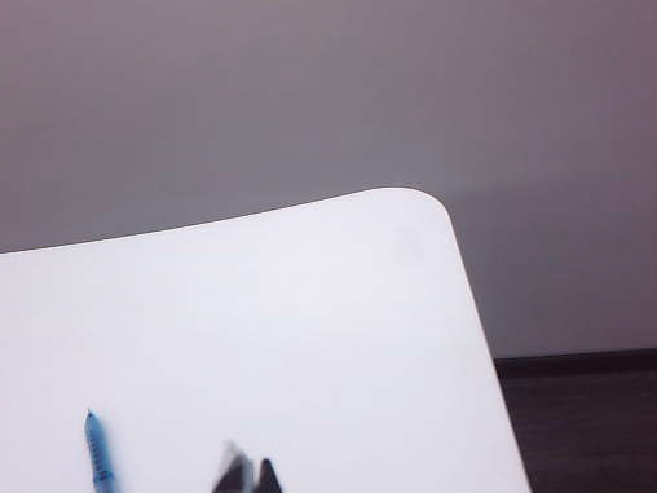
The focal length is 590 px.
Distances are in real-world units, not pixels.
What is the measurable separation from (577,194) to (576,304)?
0.821 ft

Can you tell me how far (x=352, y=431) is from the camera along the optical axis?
1.038ft

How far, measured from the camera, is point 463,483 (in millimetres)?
287

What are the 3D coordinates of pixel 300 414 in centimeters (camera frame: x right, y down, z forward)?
(-1.6, 9.4, 32.9)

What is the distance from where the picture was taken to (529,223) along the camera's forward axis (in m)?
0.919

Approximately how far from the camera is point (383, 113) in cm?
79.1

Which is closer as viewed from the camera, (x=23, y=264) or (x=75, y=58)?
(x=23, y=264)

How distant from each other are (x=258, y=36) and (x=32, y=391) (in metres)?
0.506

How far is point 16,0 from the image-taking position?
2.259ft

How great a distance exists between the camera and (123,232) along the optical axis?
0.925 metres

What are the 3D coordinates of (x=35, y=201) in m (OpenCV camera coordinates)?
(-0.447, -0.069, 0.885)

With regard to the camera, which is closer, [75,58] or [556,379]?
[75,58]

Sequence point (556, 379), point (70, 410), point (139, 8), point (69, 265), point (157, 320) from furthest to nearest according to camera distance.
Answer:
point (556, 379) → point (139, 8) → point (69, 265) → point (157, 320) → point (70, 410)

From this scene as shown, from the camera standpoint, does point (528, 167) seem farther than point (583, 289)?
No

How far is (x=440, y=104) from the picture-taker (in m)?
0.784

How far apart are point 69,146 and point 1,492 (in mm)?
607

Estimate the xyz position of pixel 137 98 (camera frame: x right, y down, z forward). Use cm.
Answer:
(-25.4, -19.6, 77.4)

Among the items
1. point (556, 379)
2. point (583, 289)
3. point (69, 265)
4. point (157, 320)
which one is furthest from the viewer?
point (556, 379)

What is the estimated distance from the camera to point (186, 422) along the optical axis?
335 millimetres

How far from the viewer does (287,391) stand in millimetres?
342

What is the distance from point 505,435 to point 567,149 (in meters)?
0.625

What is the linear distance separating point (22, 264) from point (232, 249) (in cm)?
17.8

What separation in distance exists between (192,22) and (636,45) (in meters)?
0.545
